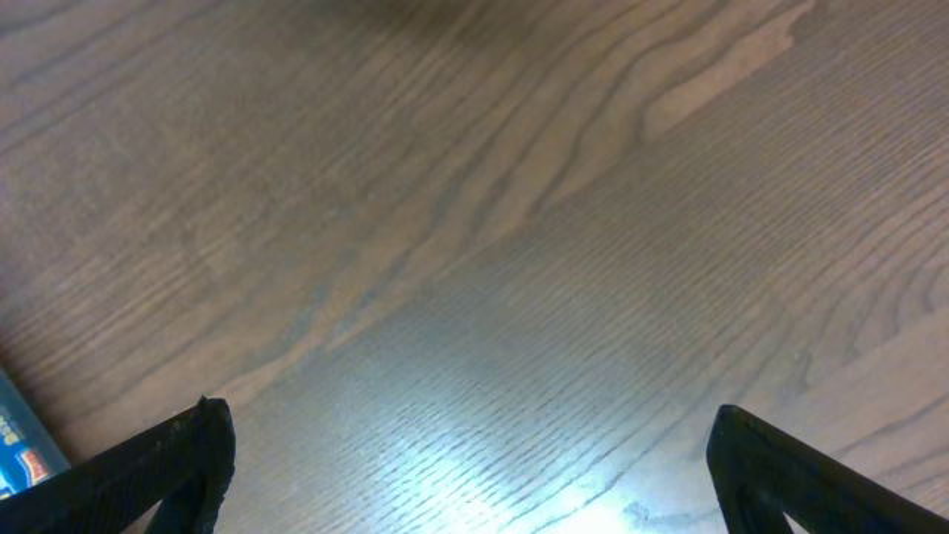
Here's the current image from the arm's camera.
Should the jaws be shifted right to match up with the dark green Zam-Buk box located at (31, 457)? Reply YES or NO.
NO
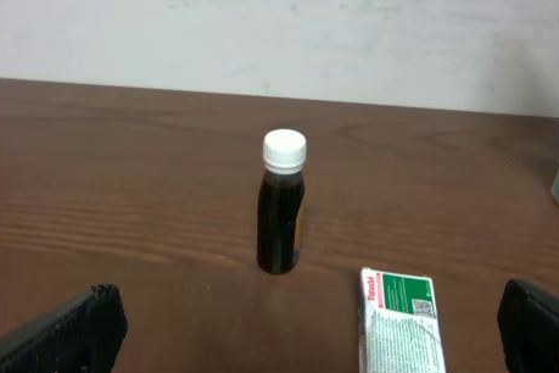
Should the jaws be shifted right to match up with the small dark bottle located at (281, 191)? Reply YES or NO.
NO
